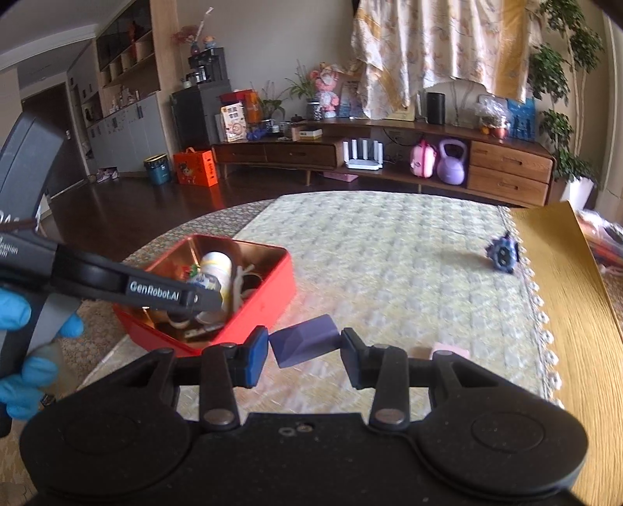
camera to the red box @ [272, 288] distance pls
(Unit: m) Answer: The distance between the camera and the red box @ [272, 288] comes out to 0.33 m.
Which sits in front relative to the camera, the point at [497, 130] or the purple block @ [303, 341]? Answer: In the depth comparison of the point at [497, 130] and the purple block @ [303, 341], the closer one is the purple block @ [303, 341].
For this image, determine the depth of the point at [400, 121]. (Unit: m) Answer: Relative to the camera, the point at [400, 121] sits at a depth of 1.62 m.
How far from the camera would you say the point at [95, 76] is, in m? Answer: From the lens, the point at [95, 76] is about 2.63 m away.
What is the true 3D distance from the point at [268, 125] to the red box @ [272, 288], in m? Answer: A string stretched from the point at [268, 125] to the red box @ [272, 288] would measure 2.17 m.
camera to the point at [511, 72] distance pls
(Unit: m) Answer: The depth at the point at [511, 72] is 1.06 m.
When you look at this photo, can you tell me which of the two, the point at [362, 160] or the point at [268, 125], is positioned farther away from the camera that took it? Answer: Of the point at [362, 160] and the point at [268, 125], the camera is farther from the point at [268, 125].
